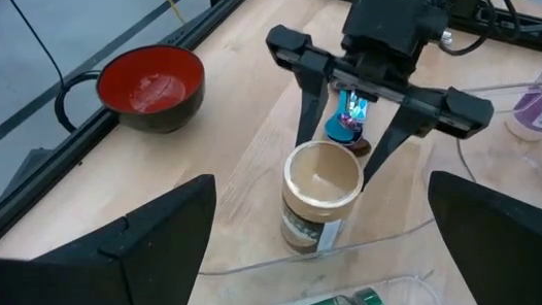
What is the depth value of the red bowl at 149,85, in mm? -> 388
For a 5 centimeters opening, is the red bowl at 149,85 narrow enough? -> no
